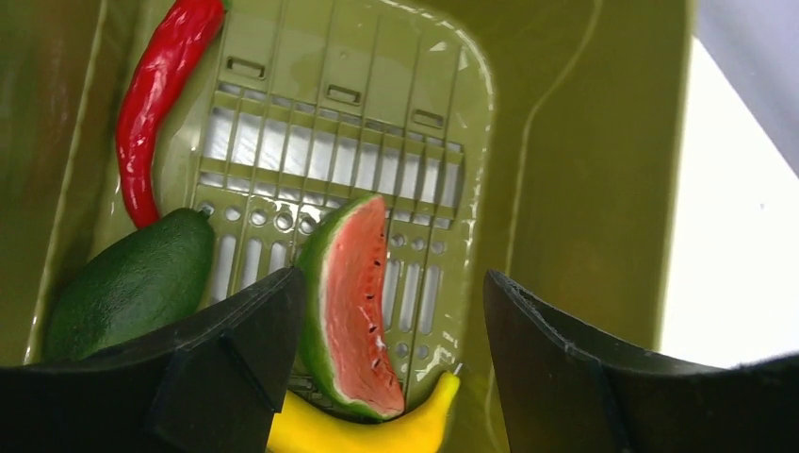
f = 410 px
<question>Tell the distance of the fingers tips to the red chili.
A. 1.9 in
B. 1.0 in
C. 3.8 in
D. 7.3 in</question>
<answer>D.</answer>
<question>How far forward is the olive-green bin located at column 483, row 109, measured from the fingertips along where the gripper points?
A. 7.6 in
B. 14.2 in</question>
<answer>A.</answer>
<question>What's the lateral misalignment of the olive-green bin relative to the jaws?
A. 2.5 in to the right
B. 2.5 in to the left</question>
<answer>A.</answer>
